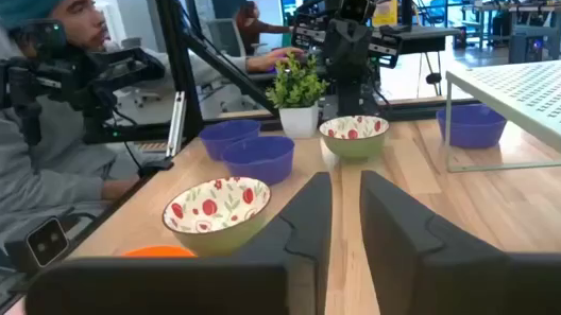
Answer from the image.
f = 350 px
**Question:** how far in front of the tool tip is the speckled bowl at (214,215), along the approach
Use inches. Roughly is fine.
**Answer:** 10

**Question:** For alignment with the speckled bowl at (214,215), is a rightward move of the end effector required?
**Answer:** No.

